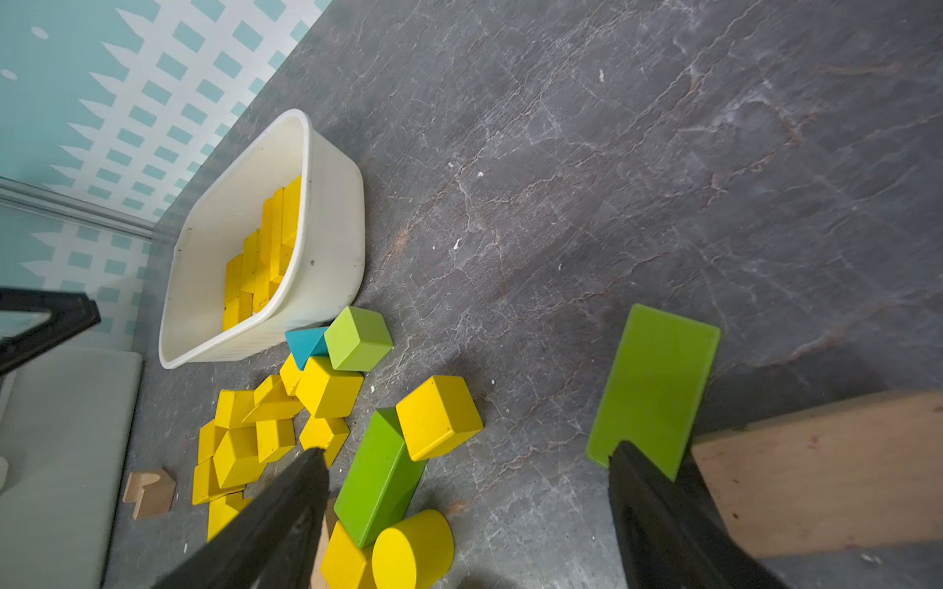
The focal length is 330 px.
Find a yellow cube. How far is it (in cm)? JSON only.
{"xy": [437, 412], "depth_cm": 16.6}
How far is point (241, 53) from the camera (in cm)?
51.1
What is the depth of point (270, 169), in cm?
31.5
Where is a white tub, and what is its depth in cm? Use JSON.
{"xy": [319, 287], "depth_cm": 22.7}
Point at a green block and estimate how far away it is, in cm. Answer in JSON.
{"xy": [663, 362], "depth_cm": 11.7}
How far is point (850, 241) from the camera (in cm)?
11.8
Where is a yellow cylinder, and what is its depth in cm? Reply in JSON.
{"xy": [414, 548], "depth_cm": 15.8}
